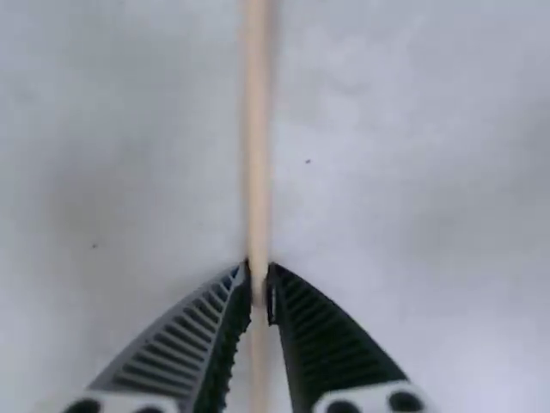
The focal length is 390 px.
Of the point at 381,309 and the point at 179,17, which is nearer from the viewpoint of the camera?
the point at 179,17

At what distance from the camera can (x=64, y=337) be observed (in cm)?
14.1

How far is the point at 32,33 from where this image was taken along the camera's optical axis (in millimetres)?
98

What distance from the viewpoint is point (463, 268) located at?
0.441 feet

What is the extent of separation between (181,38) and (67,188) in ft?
0.184

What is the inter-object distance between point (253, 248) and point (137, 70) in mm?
62

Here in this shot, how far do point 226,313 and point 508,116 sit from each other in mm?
97

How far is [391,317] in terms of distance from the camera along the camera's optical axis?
143mm

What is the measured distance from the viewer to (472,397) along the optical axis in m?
0.163

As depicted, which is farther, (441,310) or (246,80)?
(441,310)

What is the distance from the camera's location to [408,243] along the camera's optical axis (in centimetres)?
13.0

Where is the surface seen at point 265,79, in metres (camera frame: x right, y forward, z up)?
(-0.003, 0.106, 0.035)

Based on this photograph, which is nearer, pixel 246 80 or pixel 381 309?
pixel 246 80

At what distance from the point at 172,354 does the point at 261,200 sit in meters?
0.051

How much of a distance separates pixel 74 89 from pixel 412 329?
0.137 meters

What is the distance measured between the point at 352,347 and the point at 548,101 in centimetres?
8.8

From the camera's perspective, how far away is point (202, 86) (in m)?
0.105

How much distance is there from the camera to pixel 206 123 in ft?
0.358

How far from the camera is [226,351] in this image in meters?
0.099

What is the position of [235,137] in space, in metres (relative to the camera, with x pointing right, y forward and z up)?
(-0.011, 0.112, 0.020)

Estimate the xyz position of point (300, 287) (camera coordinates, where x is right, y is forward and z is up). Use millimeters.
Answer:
(7, 115, -24)
